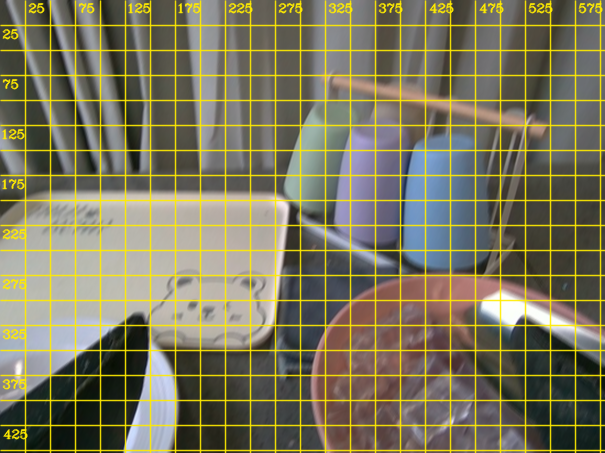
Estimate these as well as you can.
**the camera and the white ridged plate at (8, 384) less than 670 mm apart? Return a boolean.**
True

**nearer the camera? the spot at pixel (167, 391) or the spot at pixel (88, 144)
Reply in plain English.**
The spot at pixel (167, 391).

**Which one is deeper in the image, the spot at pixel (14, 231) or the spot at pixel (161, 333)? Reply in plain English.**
The spot at pixel (14, 231) is more distant.

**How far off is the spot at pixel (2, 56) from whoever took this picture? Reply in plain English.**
About 612 mm.

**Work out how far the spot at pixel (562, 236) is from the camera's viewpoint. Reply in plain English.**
536 mm.

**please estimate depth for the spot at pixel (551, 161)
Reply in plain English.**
Its depth is about 713 mm.

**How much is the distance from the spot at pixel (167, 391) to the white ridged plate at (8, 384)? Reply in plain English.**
Best guess: 139 mm.

